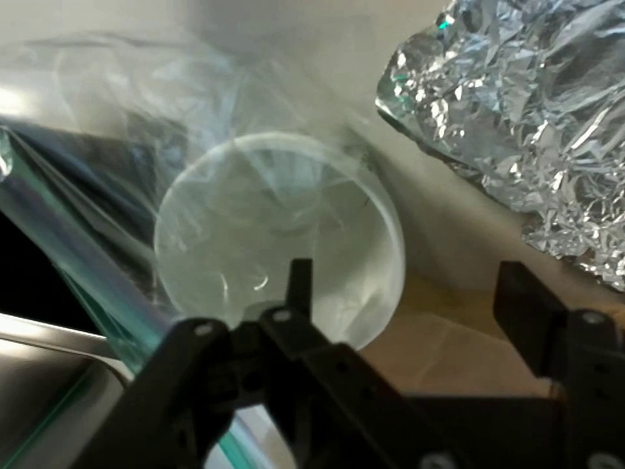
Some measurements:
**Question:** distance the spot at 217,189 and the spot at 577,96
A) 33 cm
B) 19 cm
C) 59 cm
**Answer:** B

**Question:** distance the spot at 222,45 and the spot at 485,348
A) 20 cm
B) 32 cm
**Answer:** A

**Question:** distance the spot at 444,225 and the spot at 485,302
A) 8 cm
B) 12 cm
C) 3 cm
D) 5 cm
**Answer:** D

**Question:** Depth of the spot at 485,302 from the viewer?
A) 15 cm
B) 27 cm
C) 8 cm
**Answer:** B

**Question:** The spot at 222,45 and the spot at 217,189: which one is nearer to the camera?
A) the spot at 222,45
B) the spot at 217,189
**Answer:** B

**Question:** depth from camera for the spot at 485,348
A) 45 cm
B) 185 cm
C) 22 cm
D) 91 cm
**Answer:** C

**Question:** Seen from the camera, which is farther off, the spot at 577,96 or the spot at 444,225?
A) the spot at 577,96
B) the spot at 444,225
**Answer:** B

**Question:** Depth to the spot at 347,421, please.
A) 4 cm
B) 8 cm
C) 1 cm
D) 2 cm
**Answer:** B

